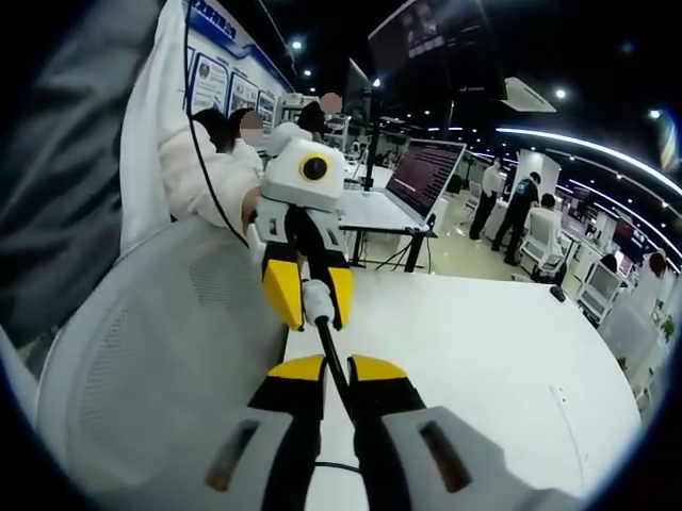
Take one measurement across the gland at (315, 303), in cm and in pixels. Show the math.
True span ≈ 1.9 cm
Endpoints: (304, 303), (331, 303)
Apparent span = 331 - 304 = 27 px
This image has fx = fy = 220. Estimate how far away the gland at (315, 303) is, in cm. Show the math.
Depth = focal length * true span / apparent span = 220 * 1.9 / 27 = 15.5 cm
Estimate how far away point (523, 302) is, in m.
0.568
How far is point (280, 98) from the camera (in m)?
3.378
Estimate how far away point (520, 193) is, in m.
2.406
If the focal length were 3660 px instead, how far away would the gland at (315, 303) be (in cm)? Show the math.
Depth = focal length * true span / apparent span = 3660 * 1.9 / 27 = 257.6 cm
